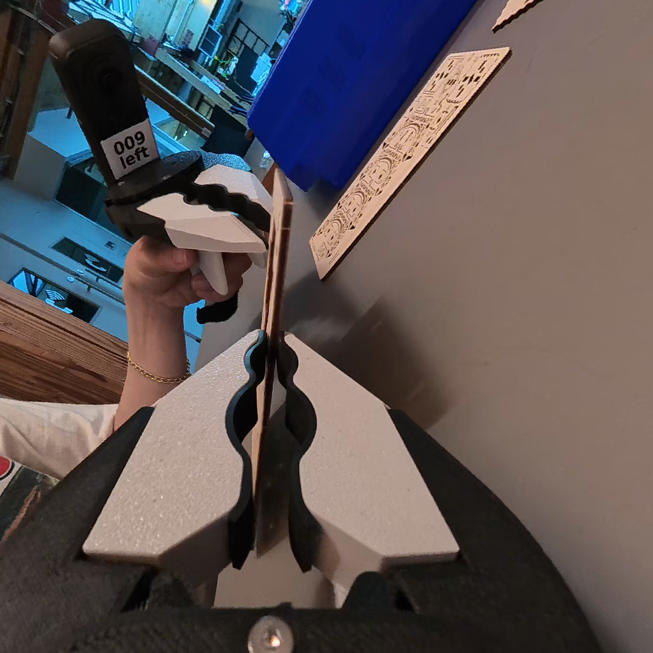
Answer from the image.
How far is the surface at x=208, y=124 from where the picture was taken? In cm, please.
476.3
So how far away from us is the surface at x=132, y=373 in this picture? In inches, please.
14.1
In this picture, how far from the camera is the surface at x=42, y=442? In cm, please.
37.1
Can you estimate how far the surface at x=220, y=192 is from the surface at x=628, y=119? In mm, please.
189
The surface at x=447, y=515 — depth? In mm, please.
70
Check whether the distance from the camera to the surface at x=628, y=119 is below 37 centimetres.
Yes.
